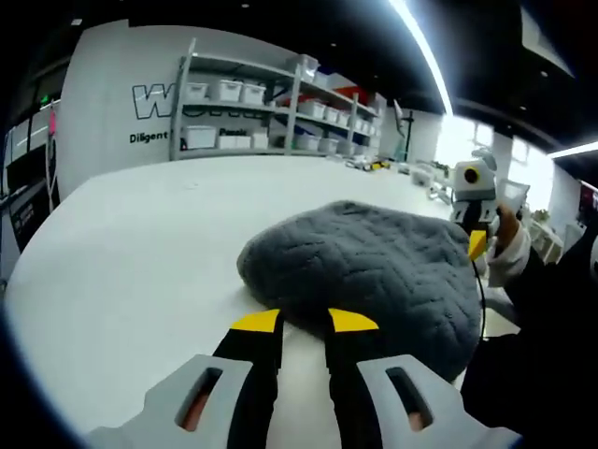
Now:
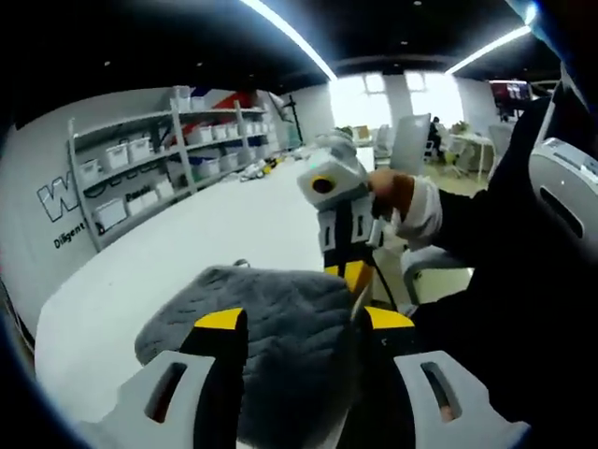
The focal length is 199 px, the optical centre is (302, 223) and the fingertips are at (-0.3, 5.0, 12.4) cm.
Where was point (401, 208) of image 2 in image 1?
[502, 240]
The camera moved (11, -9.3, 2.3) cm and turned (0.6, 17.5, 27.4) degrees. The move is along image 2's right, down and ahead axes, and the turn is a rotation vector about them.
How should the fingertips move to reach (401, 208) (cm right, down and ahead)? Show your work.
In image 1: (502, 240)
Lens distortion: too large to triangulate
Depth by eye ≈ 28.7 cm
Right of the camera ≈ 15.7 cm
Down from the camera ≈ -2.4 cm
From the fingertips = (right, down, depth) − fingertips = (15.7, -2.4, 28.7) − (-0.3, 5.0, 12.4) = (16.0, -7.4, 16.3) cm
Would the fingertips close on that exact spot? no
